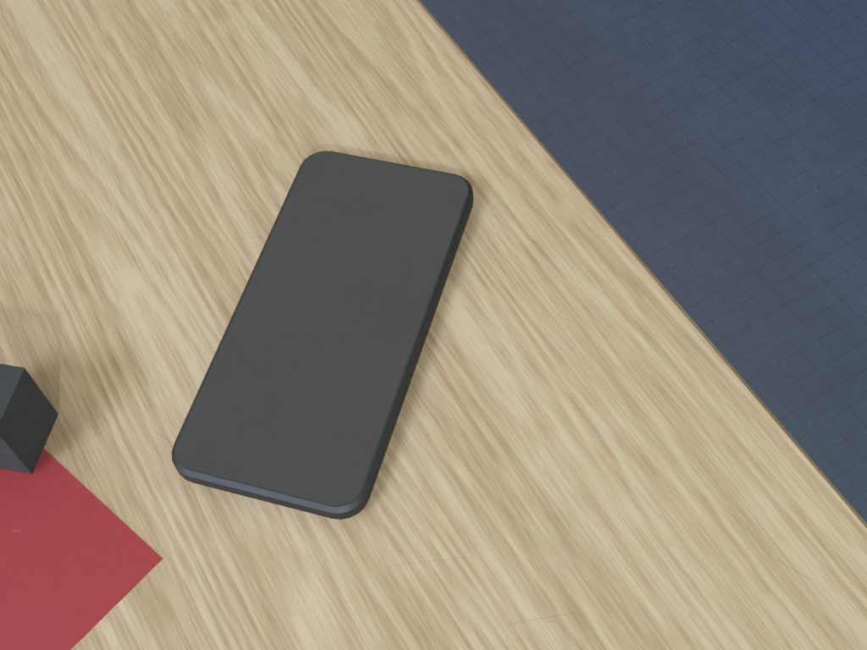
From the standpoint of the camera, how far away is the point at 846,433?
1261 millimetres

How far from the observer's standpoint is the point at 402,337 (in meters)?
0.419

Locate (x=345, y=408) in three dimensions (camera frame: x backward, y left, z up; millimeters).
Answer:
(-406, 30, -28)

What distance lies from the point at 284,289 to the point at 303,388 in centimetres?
4.3

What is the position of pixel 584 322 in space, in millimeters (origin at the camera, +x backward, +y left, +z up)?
(-426, -54, 1)

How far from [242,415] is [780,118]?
1.229 metres

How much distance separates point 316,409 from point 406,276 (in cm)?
6.1

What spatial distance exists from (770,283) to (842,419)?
0.182m

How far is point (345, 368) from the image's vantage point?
41.4 cm

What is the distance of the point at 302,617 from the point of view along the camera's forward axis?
0.377 meters

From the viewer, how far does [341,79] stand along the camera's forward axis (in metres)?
0.498

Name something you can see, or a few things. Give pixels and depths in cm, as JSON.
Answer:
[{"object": "phone", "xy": [326, 336], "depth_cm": 42.2}]

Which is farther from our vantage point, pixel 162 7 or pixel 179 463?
pixel 162 7

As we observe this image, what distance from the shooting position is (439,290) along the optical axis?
430mm

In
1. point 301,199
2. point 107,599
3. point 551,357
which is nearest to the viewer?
point 107,599

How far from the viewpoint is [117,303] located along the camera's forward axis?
44.7 centimetres

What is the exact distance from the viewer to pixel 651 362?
1.363ft

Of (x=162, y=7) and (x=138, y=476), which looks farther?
(x=162, y=7)
